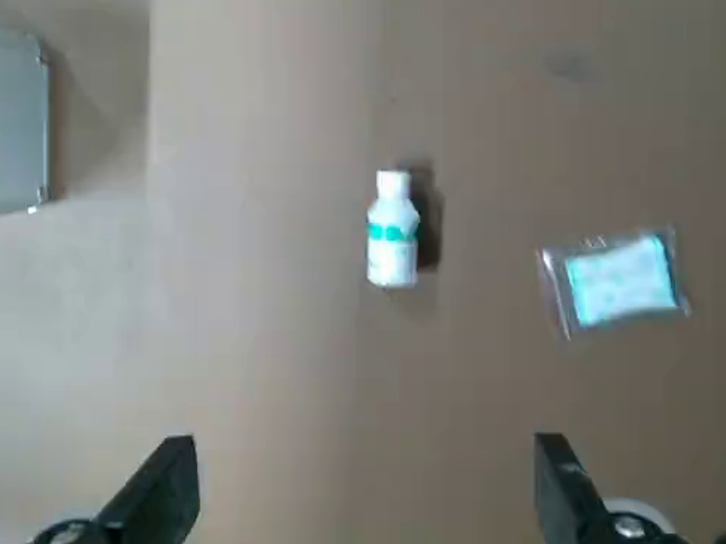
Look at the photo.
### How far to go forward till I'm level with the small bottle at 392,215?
Roughly 0.352 m ahead of the tips.

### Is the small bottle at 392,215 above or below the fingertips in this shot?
The small bottle at 392,215 appears above the fingertips in the shot.

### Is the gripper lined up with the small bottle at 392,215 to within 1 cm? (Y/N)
N.

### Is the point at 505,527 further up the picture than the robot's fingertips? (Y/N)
N.

